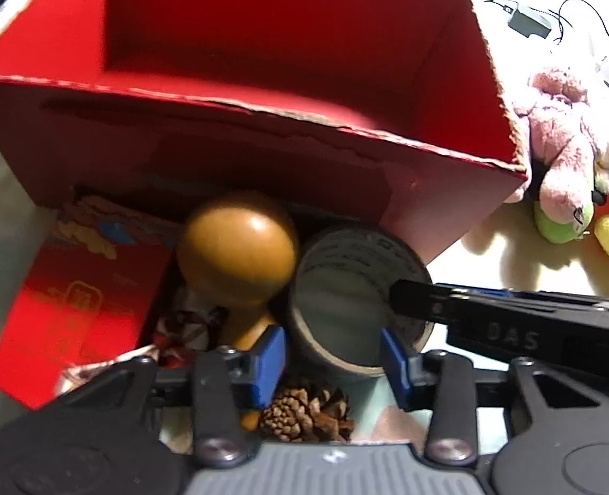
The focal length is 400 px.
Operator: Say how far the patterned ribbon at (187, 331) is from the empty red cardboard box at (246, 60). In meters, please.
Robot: Estimated: 0.253 meters.
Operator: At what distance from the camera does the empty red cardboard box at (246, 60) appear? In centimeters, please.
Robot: It's about 32.9 centimeters away.
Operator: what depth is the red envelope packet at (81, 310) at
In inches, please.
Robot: Around 7.3 inches.
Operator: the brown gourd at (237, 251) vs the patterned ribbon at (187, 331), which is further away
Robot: The patterned ribbon is farther.
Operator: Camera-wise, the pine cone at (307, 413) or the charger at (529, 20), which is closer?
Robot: Going with the pine cone.
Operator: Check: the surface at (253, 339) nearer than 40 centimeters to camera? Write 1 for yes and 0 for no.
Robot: 1
